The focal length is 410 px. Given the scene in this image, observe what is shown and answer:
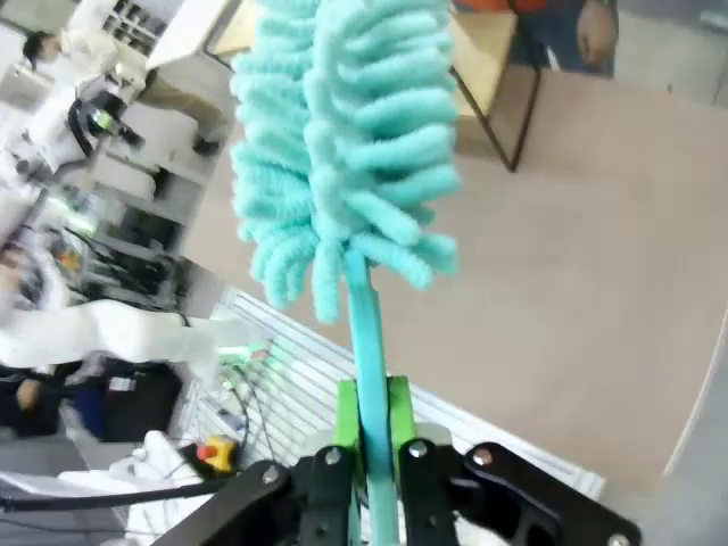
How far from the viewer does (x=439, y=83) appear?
11.0cm

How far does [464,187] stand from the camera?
65.9 centimetres

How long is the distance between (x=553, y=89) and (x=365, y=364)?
673 millimetres

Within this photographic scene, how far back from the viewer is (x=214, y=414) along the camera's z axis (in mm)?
1009

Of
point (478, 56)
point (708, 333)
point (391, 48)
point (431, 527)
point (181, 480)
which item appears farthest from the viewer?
point (181, 480)

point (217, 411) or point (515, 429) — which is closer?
point (515, 429)

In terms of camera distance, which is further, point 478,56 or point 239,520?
point 478,56

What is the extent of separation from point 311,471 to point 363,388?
0.031m

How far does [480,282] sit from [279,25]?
547 millimetres

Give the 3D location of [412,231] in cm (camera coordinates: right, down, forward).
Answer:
(1.5, -1.4, 10.5)

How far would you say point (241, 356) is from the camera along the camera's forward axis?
3.262 feet

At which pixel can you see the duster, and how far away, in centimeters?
(341,147), 11.0 centimeters

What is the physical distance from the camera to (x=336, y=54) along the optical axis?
10.4 cm

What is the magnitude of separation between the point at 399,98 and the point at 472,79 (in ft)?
1.486

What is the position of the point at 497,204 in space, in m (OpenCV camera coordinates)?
(0.226, -0.127, 0.614)

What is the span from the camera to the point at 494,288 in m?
0.590

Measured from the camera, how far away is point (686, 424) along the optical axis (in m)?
0.365

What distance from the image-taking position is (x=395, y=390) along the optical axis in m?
0.125
